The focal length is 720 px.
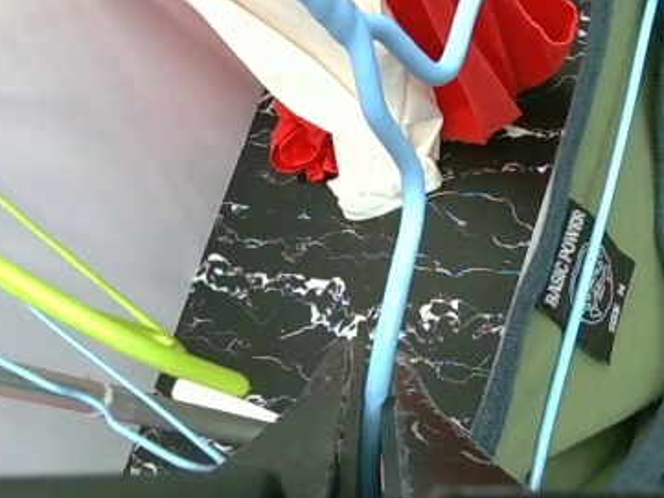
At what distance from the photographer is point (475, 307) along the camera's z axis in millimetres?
640

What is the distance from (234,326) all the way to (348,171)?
21.7cm

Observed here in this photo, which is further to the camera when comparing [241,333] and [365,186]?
[241,333]

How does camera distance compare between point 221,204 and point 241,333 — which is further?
point 221,204

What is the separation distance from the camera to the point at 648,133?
0.24 m

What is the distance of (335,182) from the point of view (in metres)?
0.75

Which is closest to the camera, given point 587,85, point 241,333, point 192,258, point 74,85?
point 587,85

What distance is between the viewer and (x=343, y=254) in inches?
29.33

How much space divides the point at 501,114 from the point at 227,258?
0.37 meters

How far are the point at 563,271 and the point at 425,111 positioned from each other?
0.45 metres

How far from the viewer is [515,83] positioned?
0.61 metres

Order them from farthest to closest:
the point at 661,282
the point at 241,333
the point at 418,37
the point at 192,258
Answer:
1. the point at 192,258
2. the point at 241,333
3. the point at 418,37
4. the point at 661,282

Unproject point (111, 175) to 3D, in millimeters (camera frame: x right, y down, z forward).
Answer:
(-225, -75, 754)

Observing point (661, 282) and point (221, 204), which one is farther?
point (221, 204)

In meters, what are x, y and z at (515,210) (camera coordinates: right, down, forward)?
(0.168, -0.035, 0.646)

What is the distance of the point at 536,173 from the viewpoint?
25.47 inches

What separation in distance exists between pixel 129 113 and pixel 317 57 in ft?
0.73

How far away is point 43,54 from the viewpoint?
2.228 feet

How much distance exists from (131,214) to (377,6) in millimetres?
401

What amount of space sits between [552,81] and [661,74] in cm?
44.8

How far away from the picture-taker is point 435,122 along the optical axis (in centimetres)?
65.0

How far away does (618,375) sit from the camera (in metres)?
0.22

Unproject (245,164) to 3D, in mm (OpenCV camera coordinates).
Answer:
(-102, -101, 872)
